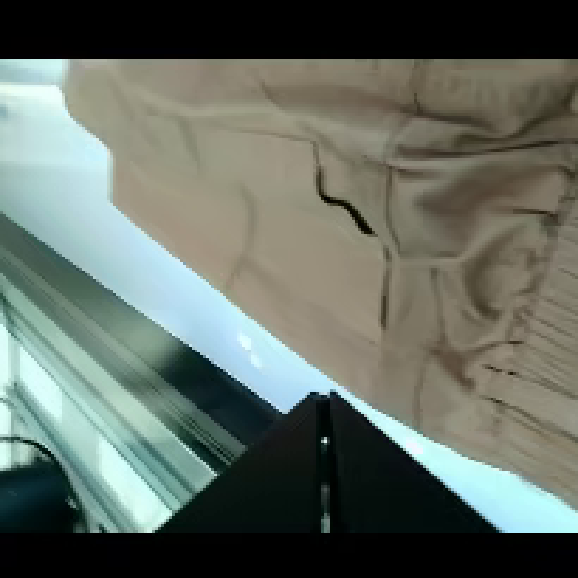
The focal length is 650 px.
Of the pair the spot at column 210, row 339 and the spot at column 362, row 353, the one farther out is the spot at column 210, row 339.
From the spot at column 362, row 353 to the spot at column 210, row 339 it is 4.6 inches.
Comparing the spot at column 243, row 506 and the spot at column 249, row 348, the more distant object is the spot at column 249, row 348.
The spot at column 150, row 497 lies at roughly 17.0 inches from the camera.
